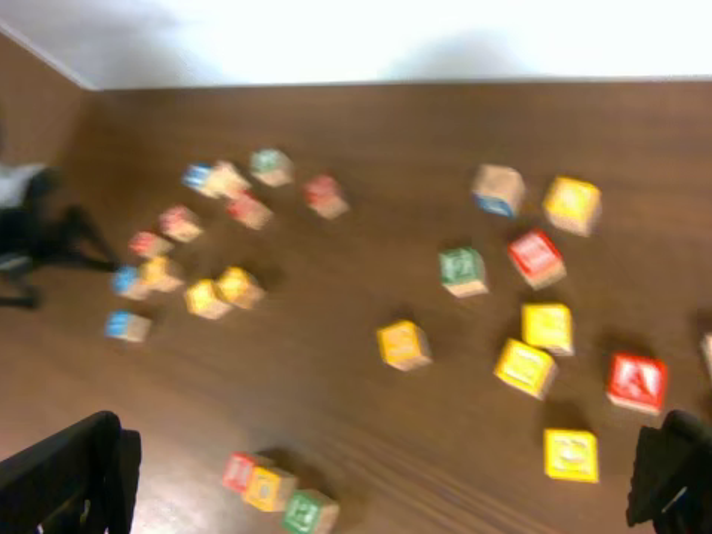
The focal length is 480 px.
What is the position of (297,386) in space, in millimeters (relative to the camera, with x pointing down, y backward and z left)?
(117, -474, 57)

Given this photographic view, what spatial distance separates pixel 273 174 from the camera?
0.583 metres

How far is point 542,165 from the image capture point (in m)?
0.441

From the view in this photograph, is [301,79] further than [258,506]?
Yes

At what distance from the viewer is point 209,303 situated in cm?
53.9

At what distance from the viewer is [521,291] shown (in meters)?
0.407

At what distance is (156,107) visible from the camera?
0.804 meters

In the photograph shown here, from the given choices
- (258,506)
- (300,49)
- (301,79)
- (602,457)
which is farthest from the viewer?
(301,79)

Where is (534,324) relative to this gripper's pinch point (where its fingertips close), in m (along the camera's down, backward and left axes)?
(0.009, -0.267, -0.134)

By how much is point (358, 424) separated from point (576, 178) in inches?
11.49

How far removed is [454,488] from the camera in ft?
1.228

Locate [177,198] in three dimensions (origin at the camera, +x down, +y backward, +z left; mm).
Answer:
(-98, -681, 252)

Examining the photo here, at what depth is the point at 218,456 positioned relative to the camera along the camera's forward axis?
486mm

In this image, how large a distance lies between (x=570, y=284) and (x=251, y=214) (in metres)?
0.360

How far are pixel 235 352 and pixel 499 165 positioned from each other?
1.104ft

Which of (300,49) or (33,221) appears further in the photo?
(300,49)

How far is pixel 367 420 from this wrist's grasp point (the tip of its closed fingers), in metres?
0.349

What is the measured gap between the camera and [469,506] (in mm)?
365

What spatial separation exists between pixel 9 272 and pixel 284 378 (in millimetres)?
262

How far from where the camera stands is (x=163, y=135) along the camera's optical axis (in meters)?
0.758

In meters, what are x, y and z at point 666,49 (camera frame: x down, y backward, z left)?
(-0.187, -0.406, -0.267)

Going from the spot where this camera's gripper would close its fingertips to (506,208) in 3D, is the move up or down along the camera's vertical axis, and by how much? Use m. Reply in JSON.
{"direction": "up", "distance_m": 0.086}

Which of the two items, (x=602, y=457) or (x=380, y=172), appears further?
(x=380, y=172)

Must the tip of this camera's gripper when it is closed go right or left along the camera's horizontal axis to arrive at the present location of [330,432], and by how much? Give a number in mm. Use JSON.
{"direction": "left", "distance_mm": 24}

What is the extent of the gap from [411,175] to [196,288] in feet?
0.886

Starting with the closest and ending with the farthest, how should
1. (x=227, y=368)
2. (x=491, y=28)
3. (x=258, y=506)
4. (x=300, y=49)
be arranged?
(x=258, y=506), (x=491, y=28), (x=227, y=368), (x=300, y=49)

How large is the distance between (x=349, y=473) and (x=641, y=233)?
314 millimetres
